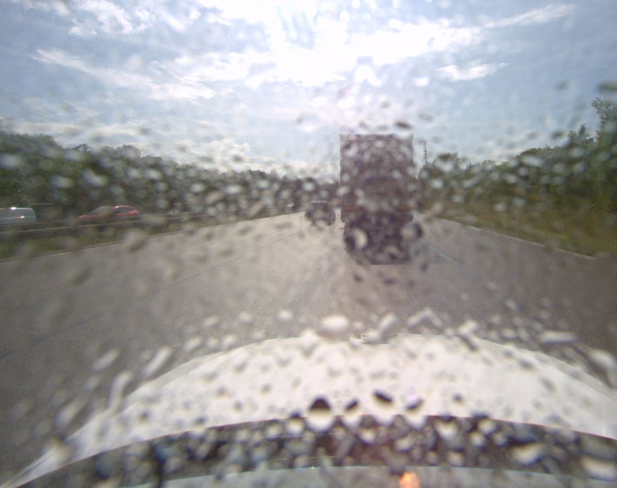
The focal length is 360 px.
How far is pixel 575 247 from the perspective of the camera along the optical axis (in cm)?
963

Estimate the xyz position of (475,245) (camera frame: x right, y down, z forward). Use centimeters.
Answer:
(559, 8, 1119)

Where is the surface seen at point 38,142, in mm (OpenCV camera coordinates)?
(-54196, -21176, 81117)

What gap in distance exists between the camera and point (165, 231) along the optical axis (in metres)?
19.7

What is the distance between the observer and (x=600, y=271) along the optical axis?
654cm

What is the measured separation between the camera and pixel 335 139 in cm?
1191

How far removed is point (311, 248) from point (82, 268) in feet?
19.5

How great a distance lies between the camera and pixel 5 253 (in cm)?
1199

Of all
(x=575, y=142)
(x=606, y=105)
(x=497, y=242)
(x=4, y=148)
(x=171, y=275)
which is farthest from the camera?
(x=4, y=148)

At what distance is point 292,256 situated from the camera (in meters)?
10.1

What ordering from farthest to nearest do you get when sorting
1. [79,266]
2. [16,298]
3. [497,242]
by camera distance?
[497,242] > [79,266] > [16,298]

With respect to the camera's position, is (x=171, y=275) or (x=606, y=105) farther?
(x=606, y=105)

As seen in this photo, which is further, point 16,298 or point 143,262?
point 143,262

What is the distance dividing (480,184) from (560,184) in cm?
2349

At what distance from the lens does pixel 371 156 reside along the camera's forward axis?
11.9 metres

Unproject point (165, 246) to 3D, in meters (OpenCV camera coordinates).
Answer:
(-4.86, 0.01, 13.66)

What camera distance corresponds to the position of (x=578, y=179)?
68.8 feet

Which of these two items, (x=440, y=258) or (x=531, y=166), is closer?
(x=440, y=258)

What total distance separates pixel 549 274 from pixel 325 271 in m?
4.59

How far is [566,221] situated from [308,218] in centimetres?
1591

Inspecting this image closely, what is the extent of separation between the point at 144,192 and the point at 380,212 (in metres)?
61.2

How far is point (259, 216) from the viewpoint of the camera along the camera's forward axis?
3543cm

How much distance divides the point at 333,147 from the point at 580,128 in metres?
26.2
